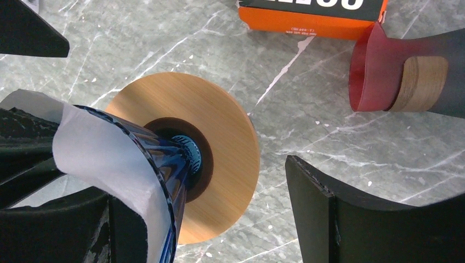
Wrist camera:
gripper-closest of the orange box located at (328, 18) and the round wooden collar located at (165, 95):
round wooden collar
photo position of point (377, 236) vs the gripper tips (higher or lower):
lower
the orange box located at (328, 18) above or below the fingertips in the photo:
above
